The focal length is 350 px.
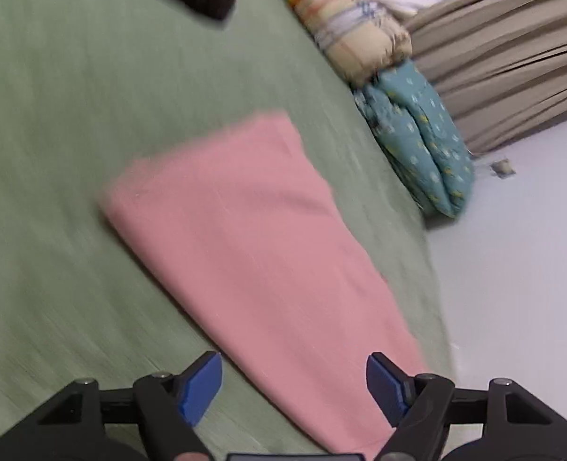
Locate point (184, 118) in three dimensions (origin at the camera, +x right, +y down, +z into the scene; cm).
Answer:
(-8.8, -10.1, 29.4)

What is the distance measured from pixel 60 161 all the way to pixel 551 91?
2.106 m

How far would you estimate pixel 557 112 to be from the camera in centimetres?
140.6

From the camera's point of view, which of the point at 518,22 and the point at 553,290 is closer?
the point at 553,290

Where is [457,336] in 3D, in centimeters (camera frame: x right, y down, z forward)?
(56.0, 32.8, 98.8)

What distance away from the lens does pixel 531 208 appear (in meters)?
1.179

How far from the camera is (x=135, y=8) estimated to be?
28.9 cm

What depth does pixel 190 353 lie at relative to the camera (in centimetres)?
20.6

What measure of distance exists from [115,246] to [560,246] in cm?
131.5

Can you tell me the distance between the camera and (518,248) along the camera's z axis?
3.535ft

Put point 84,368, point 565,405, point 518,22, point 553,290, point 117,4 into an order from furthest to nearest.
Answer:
point 518,22 > point 553,290 > point 565,405 > point 117,4 > point 84,368

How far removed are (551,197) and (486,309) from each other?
62.1 cm

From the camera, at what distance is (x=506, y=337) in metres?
0.862

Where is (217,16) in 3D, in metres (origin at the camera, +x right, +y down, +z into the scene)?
(-0.092, -0.299, 0.412)

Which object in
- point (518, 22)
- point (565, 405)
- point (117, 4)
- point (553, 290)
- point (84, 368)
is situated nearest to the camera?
point (84, 368)

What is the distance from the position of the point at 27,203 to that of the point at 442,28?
1817mm

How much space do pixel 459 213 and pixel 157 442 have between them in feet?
5.210

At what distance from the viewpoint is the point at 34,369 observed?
0.402 feet

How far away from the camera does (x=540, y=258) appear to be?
980mm

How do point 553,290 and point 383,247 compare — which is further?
point 553,290

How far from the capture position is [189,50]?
0.346 metres

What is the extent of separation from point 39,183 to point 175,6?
324 mm

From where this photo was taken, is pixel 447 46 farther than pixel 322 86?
Yes
